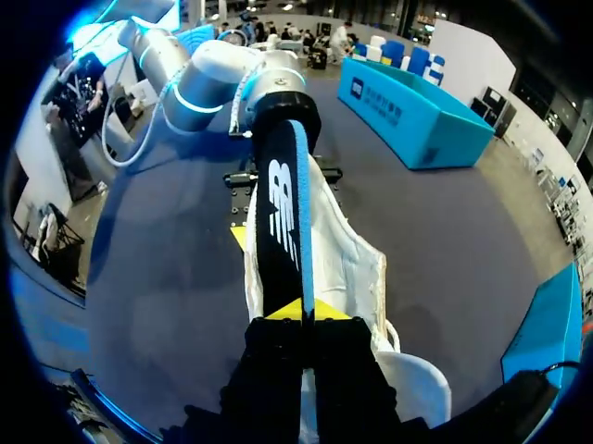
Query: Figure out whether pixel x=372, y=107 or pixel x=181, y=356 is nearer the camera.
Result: pixel x=181, y=356
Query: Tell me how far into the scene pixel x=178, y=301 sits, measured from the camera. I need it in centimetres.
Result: 18.0 centimetres
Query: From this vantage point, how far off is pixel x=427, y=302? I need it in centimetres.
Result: 20.4 centimetres
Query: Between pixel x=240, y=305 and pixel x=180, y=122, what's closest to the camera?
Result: pixel x=240, y=305
